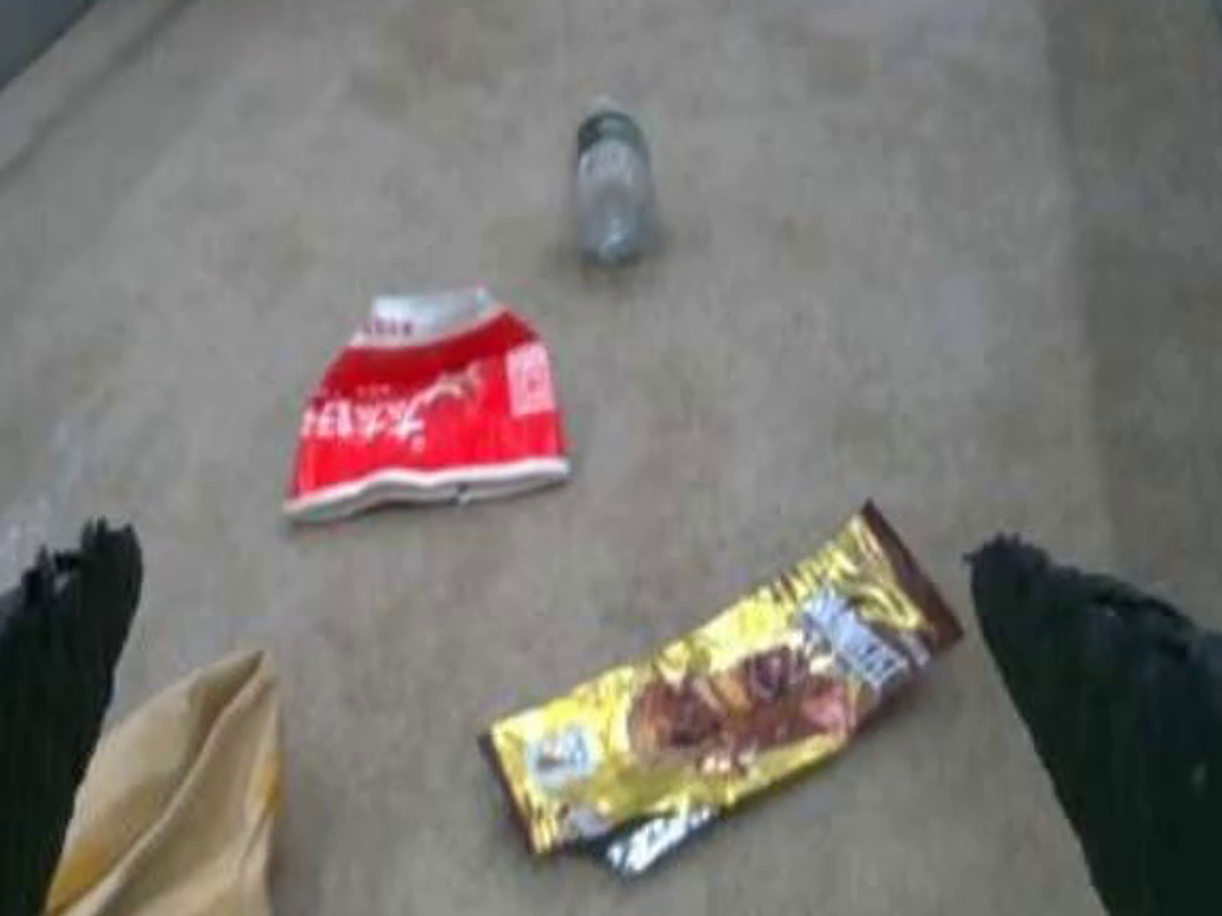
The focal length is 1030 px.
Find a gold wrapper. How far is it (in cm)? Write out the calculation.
Pixel: (720, 678)
Edges: (522, 824), (931, 583)
Span in the image = √((931 − 522)² + (824 − 583)²) = 475 px
Physical span ≈ 19.7 cm
Depth = focal length × physical span / span in the image = 1030 × 19.7 / 475 = 42.7 cm
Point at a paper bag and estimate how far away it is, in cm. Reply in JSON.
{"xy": [163, 866], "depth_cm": 40.9}
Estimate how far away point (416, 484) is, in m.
0.587
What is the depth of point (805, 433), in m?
0.576
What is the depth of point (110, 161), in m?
1.018
